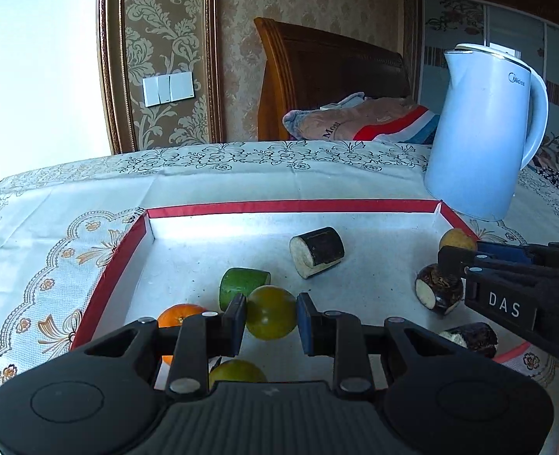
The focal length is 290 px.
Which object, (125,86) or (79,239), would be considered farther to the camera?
(125,86)

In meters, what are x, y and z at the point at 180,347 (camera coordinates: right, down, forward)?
(-0.029, 0.035, 0.076)

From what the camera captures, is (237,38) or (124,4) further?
(237,38)

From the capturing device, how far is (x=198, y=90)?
87.0cm

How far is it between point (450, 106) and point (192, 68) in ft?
2.616

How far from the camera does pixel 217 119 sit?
3.226 ft

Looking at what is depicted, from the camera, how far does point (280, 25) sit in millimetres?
1013

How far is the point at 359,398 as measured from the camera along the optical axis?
57 mm

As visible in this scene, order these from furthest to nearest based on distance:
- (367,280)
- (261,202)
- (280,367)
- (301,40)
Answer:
(301,40)
(261,202)
(367,280)
(280,367)

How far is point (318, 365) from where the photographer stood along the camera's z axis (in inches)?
6.77

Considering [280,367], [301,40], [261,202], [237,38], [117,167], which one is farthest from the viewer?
[301,40]

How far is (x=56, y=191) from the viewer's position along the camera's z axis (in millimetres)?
383

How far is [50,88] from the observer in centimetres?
53.7

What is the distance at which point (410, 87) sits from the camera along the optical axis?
2552 mm

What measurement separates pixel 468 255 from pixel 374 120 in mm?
1189

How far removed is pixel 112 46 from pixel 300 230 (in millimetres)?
744

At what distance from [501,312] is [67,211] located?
45.8 centimetres

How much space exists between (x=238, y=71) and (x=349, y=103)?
62.3 centimetres

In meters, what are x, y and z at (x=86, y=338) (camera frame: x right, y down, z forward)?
(-0.124, 0.071, 0.147)

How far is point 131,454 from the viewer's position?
0.035m

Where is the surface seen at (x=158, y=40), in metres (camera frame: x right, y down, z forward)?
(-0.356, -0.562, 0.683)

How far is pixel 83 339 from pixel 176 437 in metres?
0.150

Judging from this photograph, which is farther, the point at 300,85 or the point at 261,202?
the point at 300,85
